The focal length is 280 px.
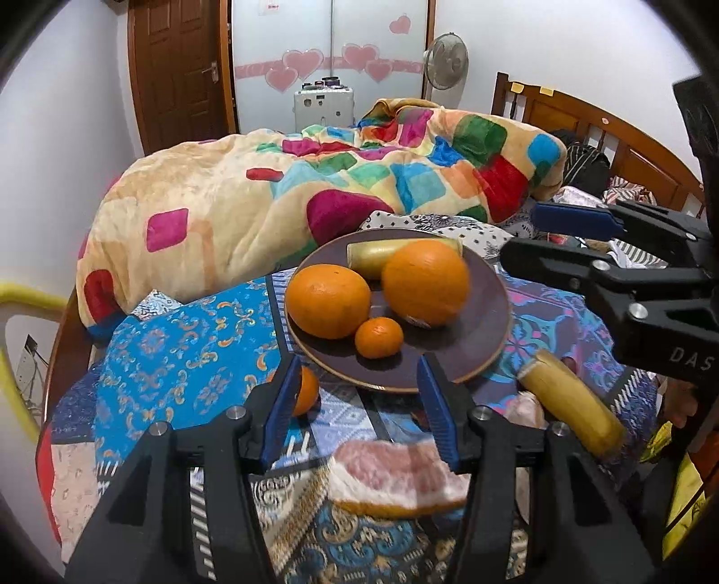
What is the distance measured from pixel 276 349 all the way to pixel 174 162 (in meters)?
0.618

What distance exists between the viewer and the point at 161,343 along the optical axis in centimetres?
20.7

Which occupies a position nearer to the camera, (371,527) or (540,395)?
(371,527)

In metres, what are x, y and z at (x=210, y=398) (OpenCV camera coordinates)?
(-0.114, 0.082, 0.176)

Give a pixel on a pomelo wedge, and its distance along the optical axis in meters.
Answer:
(396, 481), 0.123 meters

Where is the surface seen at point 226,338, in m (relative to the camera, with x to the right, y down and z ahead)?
(-0.117, 0.042, 0.218)

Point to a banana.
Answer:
(382,258)

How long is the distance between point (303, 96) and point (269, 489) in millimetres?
1736

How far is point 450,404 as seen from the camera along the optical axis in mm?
81

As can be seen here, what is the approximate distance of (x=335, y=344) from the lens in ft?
0.661

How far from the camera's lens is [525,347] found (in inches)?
8.19

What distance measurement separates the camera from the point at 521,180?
1.725ft

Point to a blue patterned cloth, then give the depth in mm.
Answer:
(180, 351), 204 mm

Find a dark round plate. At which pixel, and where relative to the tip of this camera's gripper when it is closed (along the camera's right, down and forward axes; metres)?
(477, 342), offset (0.090, 0.006, 0.067)

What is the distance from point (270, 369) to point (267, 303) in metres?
0.074

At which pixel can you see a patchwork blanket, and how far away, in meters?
(315,189), 0.420 meters

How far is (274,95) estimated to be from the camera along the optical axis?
1475mm

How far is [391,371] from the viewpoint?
0.601 feet

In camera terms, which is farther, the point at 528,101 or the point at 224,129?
the point at 224,129

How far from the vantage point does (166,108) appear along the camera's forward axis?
1536 millimetres

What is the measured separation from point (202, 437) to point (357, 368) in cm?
12.8

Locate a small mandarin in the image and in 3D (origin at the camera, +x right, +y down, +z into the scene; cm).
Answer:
[379, 338], at (1.2, 3.2, 17.9)

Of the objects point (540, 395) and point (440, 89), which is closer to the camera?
point (540, 395)
